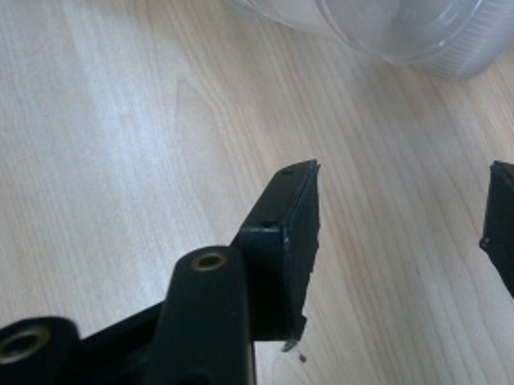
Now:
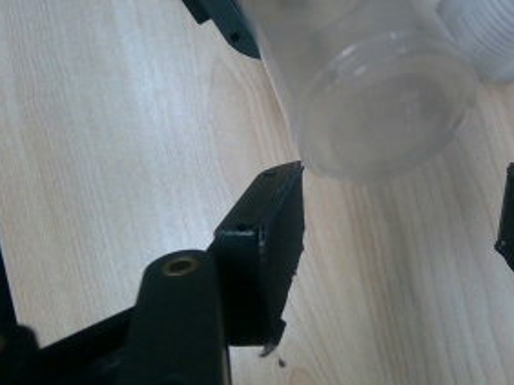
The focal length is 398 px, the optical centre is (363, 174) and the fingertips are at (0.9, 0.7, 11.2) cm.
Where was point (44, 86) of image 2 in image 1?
[5, 121]
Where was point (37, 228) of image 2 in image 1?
[1, 267]
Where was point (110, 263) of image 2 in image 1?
[81, 295]
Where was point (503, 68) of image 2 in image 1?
[465, 62]
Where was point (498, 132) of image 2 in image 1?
[466, 125]
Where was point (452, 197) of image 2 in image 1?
[428, 193]
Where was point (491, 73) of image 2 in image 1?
[453, 69]
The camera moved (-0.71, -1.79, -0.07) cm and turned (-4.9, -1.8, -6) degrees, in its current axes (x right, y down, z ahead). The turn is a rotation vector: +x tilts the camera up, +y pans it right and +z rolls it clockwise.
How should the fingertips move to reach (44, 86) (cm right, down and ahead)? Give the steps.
Match in image 1: (5, 121)
Lens distortion: small
With the camera's turn undone = (5, 121) rotated by (4.9, 1.8, 6) degrees = (30, 51)
Shift in y = 51 - 86 = -35 px
Pixels from centre = 51 - 174 = -123 px
Depth = (focal length · move down - pixels from centre · move ahead) / shift = (398 · (-1.79) - (-123) · (-0.07)) / (-35) = (-712.42 - 8.61) / (-35) = -721.03 / (-35) = 20.6 cm
Right of the camera ≈ -16.7 cm
Down from the camera ≈ -4.6 cm
Offset = (right, down, depth) - fingertips = (-16.7, -4.6, 20.6) - (0.9, 0.7, 11.2) = (-17.6, -5.3, 9.4) cm
Would the fingertips close on that exact spot? no
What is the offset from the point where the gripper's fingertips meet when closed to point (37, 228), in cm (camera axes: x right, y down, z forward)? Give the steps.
Match in image 1: (1, 267)
Lens distortion: small
With the camera's turn undone = (1, 267) rotated by (4.9, 1.8, 6) degrees = (22, 194)
Shift in y = 194 - 228 = -34 px
Pixels from centre = 194 - 174 = 20 px
Depth = (focal length · move down - pixels from centre · move ahead) / shift = (398 · (-1.79) - 20 · (-0.07)) / (-34) = (-712.42 - (-1.4)) / (-34) = -711.02 / (-34) = 20.9 cm
Right of the camera ≈ -17.4 cm
Down from the camera ≈ 2.9 cm
Offset = (right, down, depth) - fingertips = (-17.4, 2.9, 20.9) - (0.9, 0.7, 11.2) = (-18.3, 2.2, 9.7) cm
Would the fingertips close on that exact spot? no
